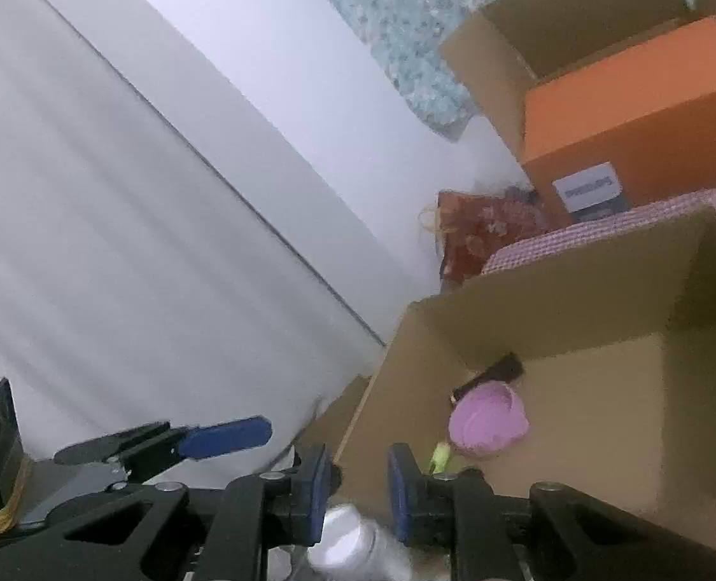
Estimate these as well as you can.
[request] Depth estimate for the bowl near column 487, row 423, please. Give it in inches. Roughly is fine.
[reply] 16 in.
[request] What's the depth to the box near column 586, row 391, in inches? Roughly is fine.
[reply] 14 in.
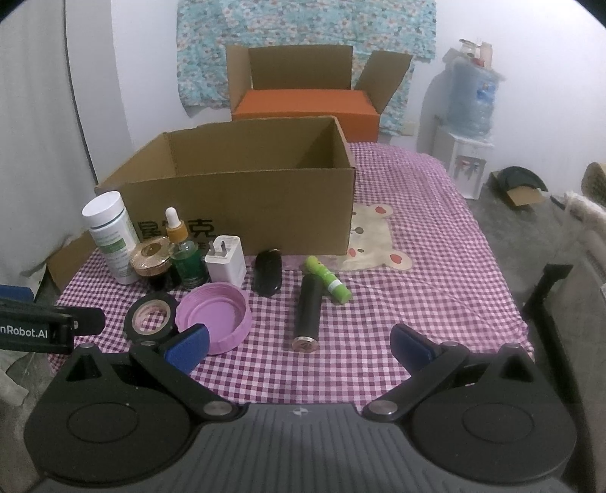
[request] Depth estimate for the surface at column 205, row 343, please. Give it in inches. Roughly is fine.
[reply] 5 in.
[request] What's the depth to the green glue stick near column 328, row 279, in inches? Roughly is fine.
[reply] 11 in.
